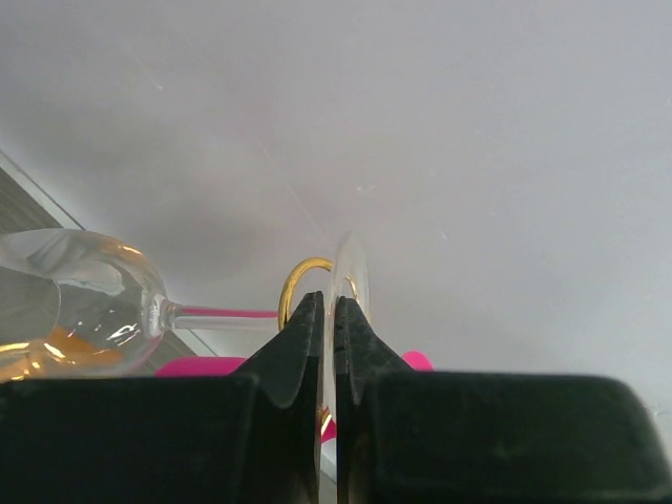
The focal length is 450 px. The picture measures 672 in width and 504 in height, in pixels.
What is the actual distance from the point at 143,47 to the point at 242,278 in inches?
8.93

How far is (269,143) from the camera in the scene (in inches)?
12.99

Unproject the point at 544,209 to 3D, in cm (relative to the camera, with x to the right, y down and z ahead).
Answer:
(14.6, -3.0, 31.6)

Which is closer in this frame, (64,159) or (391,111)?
(391,111)

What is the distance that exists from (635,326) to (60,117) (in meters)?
0.498

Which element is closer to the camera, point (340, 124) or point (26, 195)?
point (340, 124)

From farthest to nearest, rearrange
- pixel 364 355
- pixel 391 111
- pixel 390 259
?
pixel 390 259, pixel 391 111, pixel 364 355

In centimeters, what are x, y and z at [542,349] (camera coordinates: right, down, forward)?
(19.2, 9.0, 42.0)

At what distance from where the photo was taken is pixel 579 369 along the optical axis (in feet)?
1.398

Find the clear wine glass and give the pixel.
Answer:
[78, 306]

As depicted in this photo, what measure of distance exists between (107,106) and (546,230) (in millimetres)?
340

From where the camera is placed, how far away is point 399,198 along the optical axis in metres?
0.339

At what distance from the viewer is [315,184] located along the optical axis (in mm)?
348

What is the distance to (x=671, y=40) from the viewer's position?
23.1cm

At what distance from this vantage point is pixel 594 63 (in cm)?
24.6

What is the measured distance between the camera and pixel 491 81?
0.265m

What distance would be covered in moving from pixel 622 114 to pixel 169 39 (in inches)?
11.08

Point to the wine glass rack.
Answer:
(295, 286)

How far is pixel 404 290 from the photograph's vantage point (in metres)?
0.408
